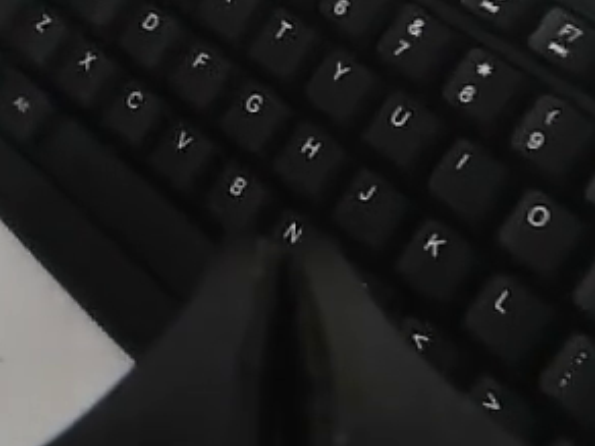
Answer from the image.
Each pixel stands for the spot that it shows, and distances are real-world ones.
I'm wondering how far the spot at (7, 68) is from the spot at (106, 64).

1.3 inches.

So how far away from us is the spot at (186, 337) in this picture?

3.6 inches.

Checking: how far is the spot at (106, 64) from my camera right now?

10.5 inches.

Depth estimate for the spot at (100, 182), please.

10.5 inches.

